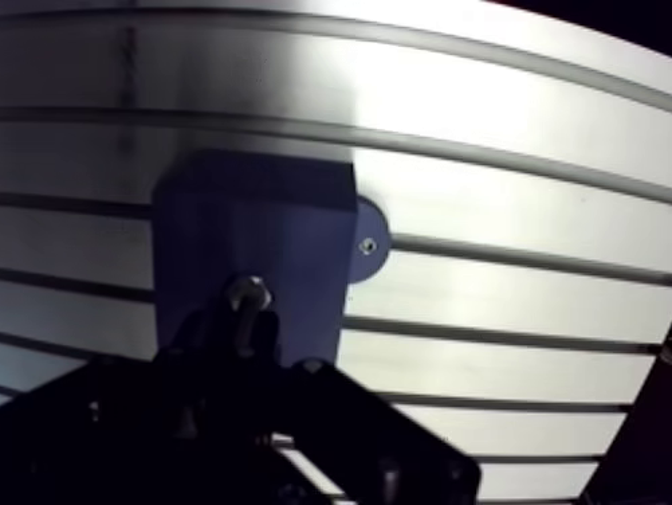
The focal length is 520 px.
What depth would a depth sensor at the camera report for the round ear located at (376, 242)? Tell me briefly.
The camera is 0.247 m from the round ear located at (376, 242).
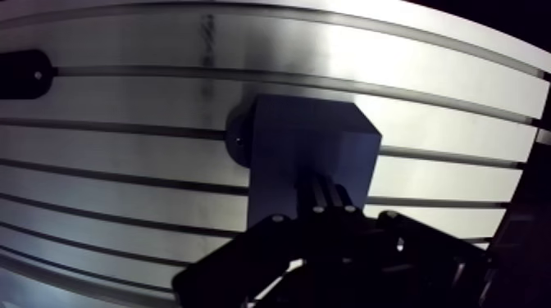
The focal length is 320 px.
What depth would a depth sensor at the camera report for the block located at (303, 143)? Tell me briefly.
The camera is 0.175 m from the block located at (303, 143).
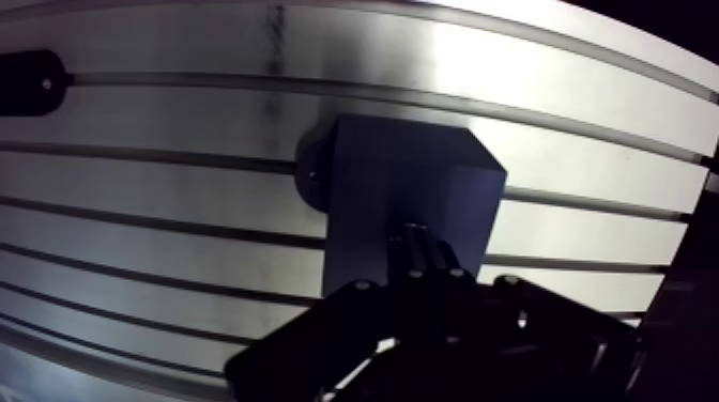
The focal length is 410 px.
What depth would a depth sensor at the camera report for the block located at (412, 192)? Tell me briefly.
The camera is 0.170 m from the block located at (412, 192).
